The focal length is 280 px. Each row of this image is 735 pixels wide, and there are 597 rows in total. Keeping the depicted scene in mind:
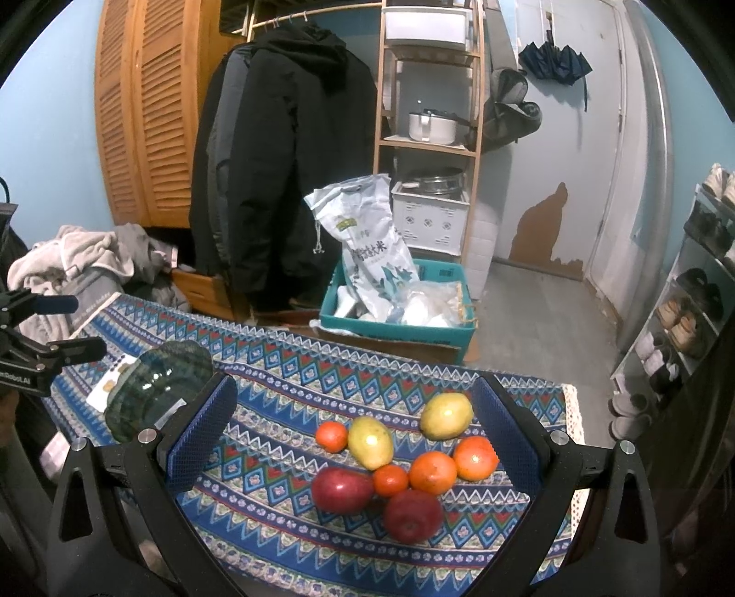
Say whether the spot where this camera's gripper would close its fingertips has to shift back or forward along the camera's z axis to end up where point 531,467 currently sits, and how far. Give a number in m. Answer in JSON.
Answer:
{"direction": "back", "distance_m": 0.071}

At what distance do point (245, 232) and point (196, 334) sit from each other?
282 millimetres

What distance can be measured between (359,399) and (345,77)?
35.20 inches

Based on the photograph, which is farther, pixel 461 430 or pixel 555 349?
pixel 555 349

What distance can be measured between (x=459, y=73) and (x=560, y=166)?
875mm

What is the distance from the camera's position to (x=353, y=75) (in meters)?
0.717

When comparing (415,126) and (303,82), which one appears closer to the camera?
(303,82)

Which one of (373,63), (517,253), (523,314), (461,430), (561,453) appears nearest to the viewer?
(561,453)

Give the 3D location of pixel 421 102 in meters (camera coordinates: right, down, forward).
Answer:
(0.241, -0.710, 0.835)

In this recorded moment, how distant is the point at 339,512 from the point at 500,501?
0.226 meters

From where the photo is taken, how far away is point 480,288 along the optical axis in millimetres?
1223

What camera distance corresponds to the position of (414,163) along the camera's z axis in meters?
0.968

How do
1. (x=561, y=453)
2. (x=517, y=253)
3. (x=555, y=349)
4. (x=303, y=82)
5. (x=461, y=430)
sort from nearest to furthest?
(x=561, y=453)
(x=461, y=430)
(x=303, y=82)
(x=555, y=349)
(x=517, y=253)

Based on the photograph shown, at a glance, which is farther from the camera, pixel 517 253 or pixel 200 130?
pixel 517 253

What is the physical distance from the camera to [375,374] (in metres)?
0.466

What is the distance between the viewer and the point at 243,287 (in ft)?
2.463

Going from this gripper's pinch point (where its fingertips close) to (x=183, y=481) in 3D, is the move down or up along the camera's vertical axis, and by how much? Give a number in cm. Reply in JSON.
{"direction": "down", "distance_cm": 2.0}

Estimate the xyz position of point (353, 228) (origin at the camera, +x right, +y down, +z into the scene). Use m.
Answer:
(-0.006, -0.156, 0.635)

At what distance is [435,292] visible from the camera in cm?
61.0

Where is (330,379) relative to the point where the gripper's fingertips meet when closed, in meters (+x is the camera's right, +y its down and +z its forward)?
(-0.044, 0.103, 0.339)

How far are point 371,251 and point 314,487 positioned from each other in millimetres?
544

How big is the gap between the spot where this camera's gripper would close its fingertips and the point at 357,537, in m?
0.291

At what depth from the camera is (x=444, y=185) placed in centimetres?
81.6

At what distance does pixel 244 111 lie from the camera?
1.816 feet

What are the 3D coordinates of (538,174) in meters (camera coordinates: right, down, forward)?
(1.009, -0.679, 1.222)

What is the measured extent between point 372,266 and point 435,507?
0.519 m

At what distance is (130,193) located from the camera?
86.7 centimetres
